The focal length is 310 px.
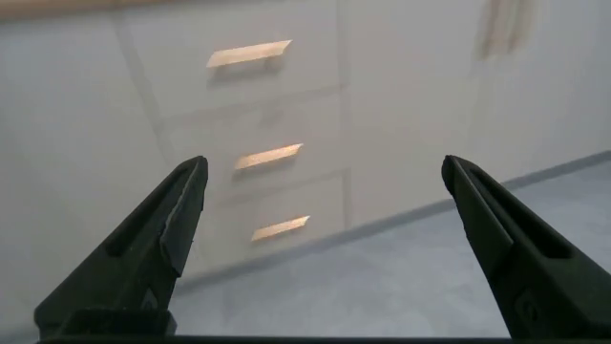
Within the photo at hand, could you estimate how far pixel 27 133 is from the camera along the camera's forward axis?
0.553 metres

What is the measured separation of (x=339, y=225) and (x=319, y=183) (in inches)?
7.04

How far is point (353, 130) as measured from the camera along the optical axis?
2.465 feet

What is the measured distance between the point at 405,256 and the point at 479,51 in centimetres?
56.4

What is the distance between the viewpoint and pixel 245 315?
0.804 meters

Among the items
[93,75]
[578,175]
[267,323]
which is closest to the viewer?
[93,75]

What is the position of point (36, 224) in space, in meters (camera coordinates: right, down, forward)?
(-0.554, 0.109, 0.650)

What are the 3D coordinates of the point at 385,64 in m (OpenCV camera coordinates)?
(0.177, -0.233, 0.686)

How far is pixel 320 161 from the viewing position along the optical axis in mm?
766

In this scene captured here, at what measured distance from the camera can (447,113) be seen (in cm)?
81.4

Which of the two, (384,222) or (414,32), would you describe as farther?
(384,222)

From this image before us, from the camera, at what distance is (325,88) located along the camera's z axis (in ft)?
2.202

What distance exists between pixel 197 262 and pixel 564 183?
1.237 metres

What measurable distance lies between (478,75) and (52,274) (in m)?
1.127

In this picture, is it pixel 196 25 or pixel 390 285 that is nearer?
pixel 196 25

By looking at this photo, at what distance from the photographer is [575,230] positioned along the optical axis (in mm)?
953

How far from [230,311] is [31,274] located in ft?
1.509

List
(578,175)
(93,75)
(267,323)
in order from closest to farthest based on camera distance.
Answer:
(93,75) < (267,323) < (578,175)

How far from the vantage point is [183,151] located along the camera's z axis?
654 millimetres

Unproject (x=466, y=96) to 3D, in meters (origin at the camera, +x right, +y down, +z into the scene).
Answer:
(0.416, -0.191, 0.805)

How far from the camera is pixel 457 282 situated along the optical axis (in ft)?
2.650

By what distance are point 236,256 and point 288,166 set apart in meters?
0.306

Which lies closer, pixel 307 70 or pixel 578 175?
pixel 307 70
